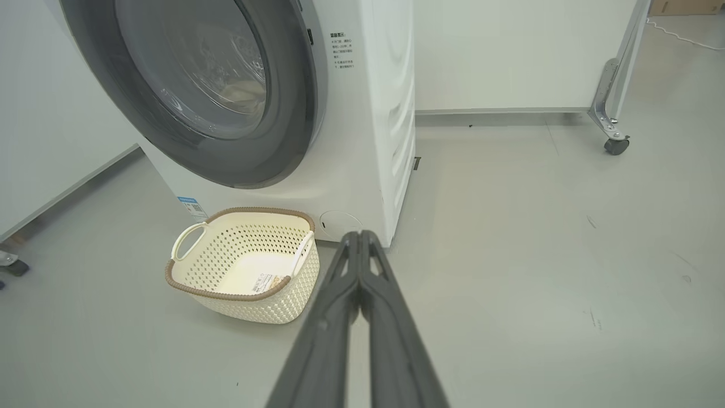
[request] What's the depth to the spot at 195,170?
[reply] Roughly 59.1 cm from the viewpoint.
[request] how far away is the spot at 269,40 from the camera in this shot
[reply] Depth: 36.8 cm.
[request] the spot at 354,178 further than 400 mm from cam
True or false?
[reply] true
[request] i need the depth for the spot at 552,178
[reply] Its depth is about 77.5 cm.
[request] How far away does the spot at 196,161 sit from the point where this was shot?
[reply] The camera is 57.7 cm from the spot at 196,161.
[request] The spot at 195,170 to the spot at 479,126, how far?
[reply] They're about 95.2 cm apart.
